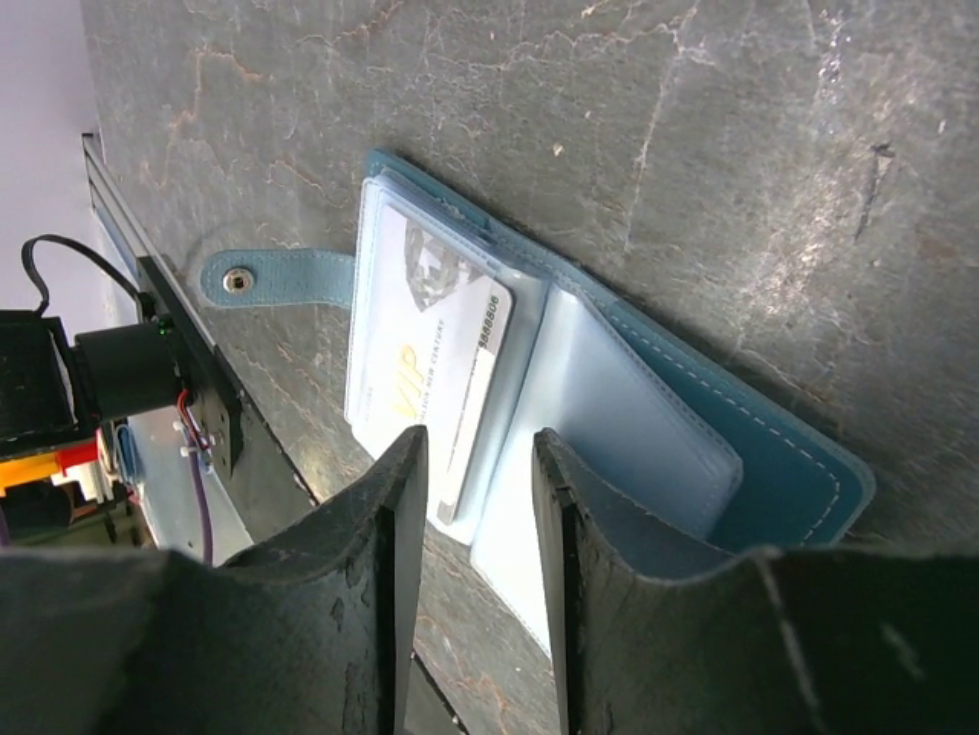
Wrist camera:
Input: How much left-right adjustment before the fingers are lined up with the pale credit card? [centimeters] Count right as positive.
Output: -1.1
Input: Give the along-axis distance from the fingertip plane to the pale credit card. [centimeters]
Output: 3.3
